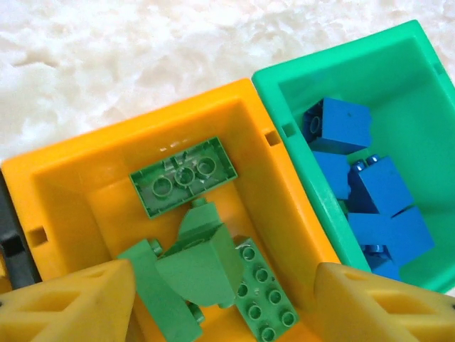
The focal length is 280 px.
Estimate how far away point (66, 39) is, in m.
0.207
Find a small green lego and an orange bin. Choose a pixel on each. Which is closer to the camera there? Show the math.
Small green lego: at (171, 182), depth ≈ 18.3 cm
Orange bin: at (81, 213), depth ≈ 16.0 cm
Depths: 16.0 < 18.3
Closer: orange bin
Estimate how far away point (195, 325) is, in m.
0.158
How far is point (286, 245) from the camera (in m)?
0.163
